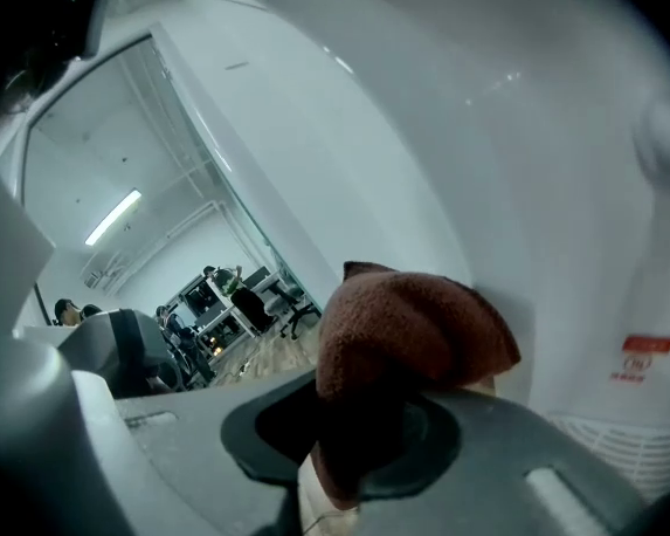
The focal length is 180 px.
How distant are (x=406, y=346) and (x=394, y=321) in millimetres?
14

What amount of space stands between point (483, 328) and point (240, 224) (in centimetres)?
442.2

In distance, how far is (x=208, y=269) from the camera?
3094mm

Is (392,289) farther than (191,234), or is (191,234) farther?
(191,234)

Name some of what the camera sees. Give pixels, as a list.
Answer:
- dispenser [531,151]
- cloth [409,323]

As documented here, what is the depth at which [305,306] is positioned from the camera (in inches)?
87.48

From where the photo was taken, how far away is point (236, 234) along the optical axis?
374.4 centimetres

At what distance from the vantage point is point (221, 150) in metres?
0.396

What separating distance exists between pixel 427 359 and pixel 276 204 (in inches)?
18.55

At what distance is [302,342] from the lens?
172.3cm

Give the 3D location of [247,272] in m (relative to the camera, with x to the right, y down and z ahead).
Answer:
(-1.987, 0.079, 3.799)

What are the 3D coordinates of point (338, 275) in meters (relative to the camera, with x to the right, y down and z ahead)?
(0.010, 0.022, 0.503)

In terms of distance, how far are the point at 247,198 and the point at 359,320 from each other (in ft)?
1.549

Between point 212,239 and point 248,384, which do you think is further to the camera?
point 212,239

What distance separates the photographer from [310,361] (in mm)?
1345

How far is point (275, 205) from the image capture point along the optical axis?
44.4cm

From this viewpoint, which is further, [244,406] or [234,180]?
[234,180]

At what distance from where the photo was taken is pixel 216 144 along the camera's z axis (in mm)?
391
